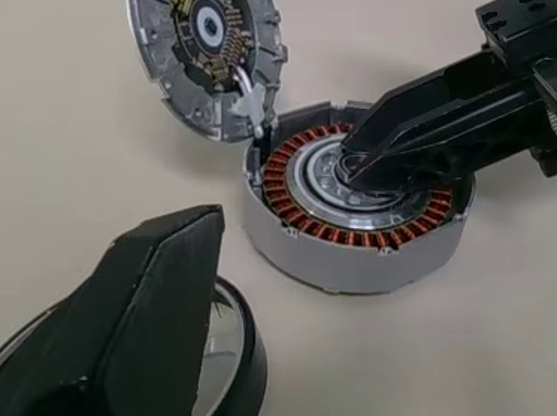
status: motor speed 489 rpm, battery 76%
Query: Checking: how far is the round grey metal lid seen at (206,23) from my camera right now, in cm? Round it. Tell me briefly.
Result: The depth is 21 cm.
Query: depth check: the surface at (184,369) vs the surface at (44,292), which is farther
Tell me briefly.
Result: I think the surface at (44,292).
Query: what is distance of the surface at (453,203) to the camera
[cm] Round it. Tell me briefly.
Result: It's 21 cm away.
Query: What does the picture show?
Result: Black gripper fingers reach over a pale surface, one into an open grey round housing with a ring of copper coils, with a round cover with circuitry beside it and a black-rimmed round object at the lower left.
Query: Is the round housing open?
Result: Yes, it's open.
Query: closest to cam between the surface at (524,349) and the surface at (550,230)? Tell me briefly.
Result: Pretty sure it's the surface at (524,349).
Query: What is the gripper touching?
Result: It seems to be the middle of the round motor-like part.
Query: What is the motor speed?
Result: 489 rpm
